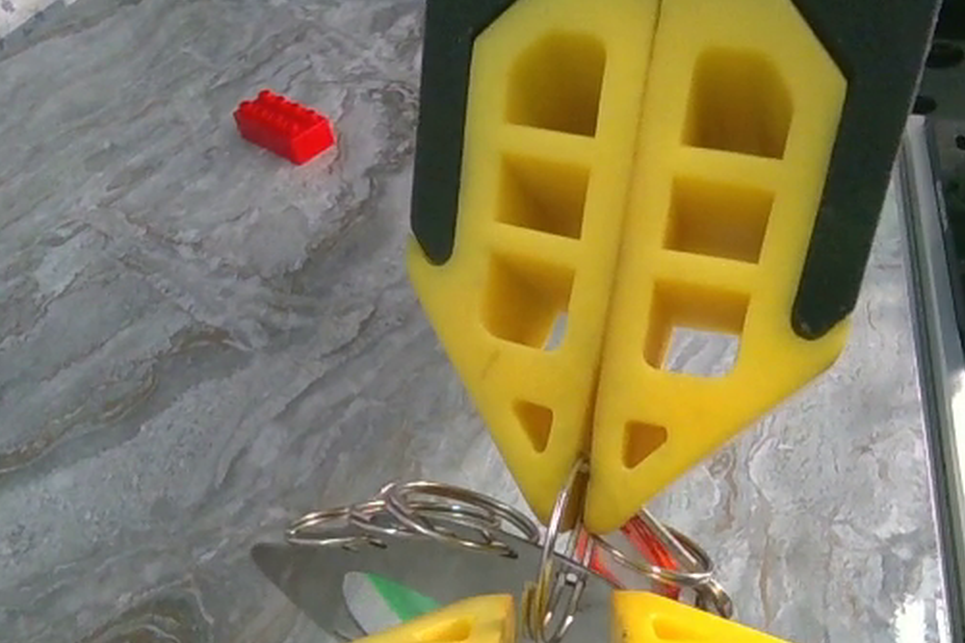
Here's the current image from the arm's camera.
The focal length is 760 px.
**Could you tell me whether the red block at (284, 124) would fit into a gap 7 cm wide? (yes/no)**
yes

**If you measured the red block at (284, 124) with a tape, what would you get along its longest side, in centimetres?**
6.9 cm

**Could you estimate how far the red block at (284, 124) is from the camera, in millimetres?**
487 mm

